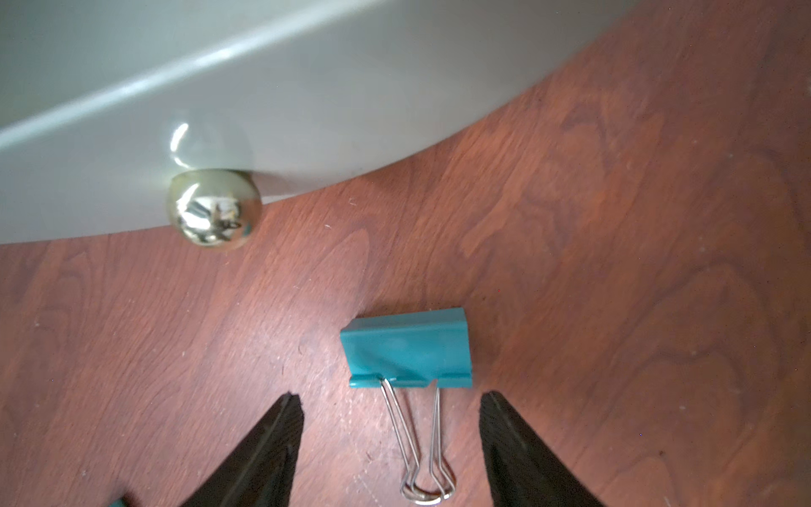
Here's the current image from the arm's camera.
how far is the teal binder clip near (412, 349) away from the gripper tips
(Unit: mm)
23 millimetres

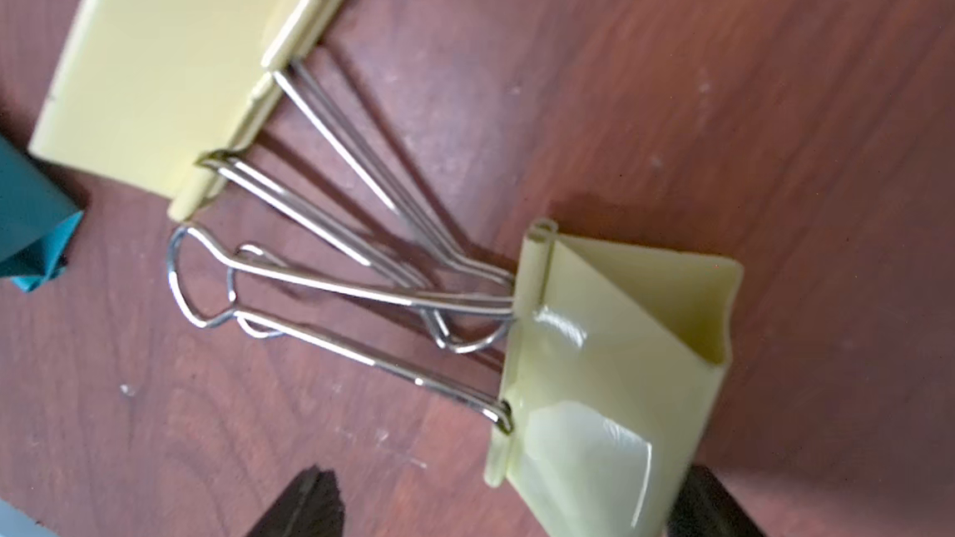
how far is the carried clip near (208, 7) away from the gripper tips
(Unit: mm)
87 millimetres

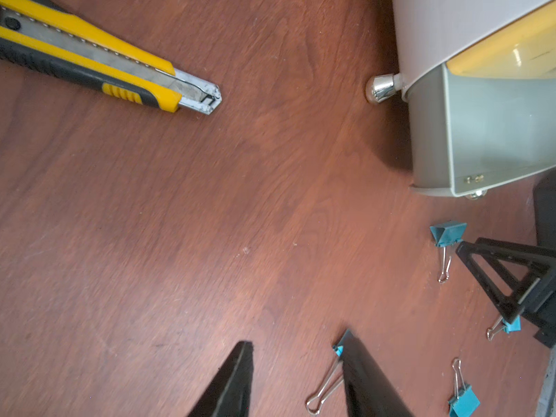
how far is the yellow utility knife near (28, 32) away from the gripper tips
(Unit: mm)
192 millimetres

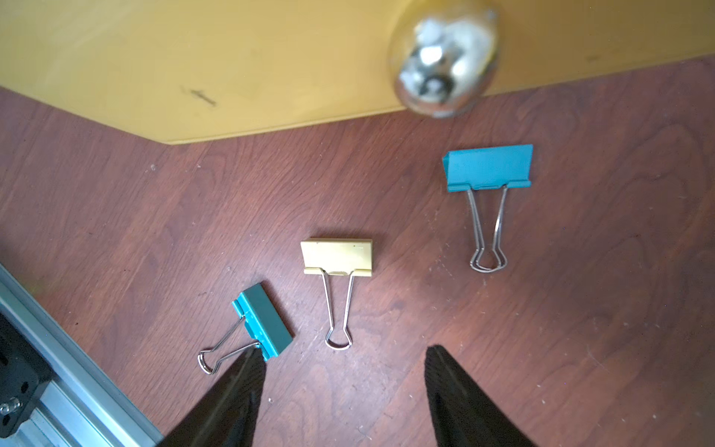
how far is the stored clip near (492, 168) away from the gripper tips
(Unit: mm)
146 millimetres

